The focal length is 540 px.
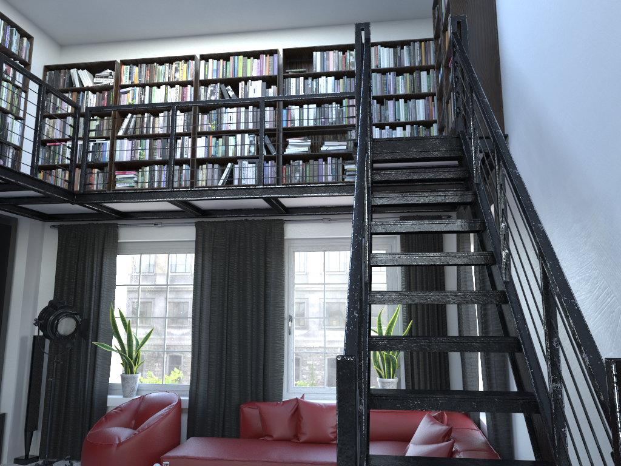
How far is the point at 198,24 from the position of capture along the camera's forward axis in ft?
19.2

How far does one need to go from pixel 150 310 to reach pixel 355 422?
4.97 m

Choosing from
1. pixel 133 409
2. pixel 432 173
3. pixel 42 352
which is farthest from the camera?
pixel 42 352

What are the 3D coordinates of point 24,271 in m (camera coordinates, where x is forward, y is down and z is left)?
(5.59, 0.62, 2.97)

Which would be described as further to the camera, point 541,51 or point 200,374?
point 200,374

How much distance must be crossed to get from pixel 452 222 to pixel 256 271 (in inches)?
123

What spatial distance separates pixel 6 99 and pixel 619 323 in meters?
5.20

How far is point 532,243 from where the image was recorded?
174 cm

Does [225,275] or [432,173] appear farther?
[225,275]

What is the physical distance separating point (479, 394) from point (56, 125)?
5.48 meters

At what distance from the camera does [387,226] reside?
262 centimetres

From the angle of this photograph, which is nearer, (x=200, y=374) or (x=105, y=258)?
(x=200, y=374)

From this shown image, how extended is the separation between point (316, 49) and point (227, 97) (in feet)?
3.48

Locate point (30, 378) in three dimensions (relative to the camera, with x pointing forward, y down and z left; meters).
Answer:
(5.39, 1.67, 2.81)

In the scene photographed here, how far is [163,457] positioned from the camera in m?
4.23

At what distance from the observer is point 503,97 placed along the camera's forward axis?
3.39m

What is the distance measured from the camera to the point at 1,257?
5.41 m

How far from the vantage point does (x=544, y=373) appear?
8.70 feet

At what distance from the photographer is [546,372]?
262cm

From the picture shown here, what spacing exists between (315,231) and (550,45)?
11.0ft

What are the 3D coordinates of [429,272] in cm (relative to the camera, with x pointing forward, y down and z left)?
(517, 58, -115)

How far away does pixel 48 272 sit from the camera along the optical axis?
582 cm

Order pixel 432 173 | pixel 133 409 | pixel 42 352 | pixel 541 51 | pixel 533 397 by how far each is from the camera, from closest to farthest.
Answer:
pixel 533 397, pixel 541 51, pixel 432 173, pixel 133 409, pixel 42 352
